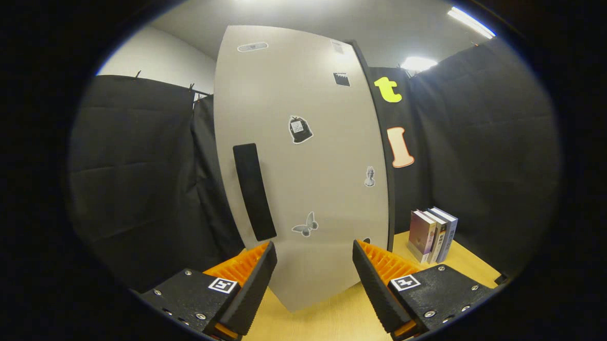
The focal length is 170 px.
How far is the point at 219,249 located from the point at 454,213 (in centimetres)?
157.5

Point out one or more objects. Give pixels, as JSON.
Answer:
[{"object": "wooden table", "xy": [333, 323]}, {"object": "tall pale grey cabinet", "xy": [301, 161]}, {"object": "long black handle", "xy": [254, 192]}]

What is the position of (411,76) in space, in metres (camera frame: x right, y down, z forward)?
(0.850, -0.893, 0.954)

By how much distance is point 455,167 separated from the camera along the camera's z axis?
715mm

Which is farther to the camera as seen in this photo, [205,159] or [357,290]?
[205,159]

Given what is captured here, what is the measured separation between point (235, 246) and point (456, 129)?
166.8cm

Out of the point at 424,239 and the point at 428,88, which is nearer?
the point at 424,239

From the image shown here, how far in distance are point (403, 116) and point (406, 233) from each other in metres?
0.869

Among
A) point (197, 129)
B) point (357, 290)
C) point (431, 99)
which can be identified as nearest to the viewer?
point (357, 290)

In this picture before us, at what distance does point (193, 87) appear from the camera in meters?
1.082

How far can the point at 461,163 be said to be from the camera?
0.670 metres

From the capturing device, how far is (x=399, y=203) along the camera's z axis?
0.947 metres

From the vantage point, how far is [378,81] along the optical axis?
3.264 ft

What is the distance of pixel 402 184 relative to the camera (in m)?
0.949

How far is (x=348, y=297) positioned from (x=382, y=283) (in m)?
0.561

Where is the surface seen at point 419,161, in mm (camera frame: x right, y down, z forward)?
(769, -71, 937)

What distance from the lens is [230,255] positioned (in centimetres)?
95.2

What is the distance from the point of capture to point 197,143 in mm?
1022
